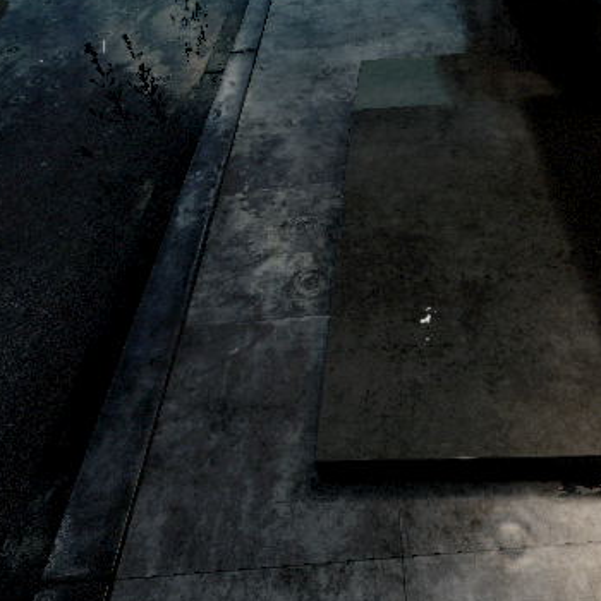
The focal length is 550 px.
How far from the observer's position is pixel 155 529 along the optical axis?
9.21 ft

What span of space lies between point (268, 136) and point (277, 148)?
0.24m

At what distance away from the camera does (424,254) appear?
10.9 ft

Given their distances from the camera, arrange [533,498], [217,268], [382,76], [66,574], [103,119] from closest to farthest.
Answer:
1. [533,498]
2. [66,574]
3. [217,268]
4. [382,76]
5. [103,119]

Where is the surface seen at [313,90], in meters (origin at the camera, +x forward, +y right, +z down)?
(5.47, 0.14, -2.18)

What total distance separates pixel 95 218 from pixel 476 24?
471 centimetres

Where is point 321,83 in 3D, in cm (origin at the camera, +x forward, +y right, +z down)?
(554, 23, -229)

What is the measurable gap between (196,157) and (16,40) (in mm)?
5649

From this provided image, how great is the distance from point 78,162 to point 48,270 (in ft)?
5.25

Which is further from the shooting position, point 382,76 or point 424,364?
point 382,76

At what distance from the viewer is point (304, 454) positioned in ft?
9.48

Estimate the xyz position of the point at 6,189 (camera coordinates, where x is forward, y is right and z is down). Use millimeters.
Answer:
(5585, -2777, -1102)

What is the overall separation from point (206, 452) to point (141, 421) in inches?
16.8

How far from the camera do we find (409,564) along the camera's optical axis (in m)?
2.47

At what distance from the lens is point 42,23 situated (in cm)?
894

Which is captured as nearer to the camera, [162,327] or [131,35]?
[162,327]

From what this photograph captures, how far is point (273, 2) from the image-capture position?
7430 millimetres

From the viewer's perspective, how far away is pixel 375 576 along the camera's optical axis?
2.47m

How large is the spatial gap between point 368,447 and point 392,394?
290mm

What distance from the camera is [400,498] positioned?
8.68 ft

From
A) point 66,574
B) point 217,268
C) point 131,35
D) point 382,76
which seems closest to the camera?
point 66,574

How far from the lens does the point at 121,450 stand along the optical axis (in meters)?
3.09

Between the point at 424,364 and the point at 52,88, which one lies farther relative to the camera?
the point at 52,88
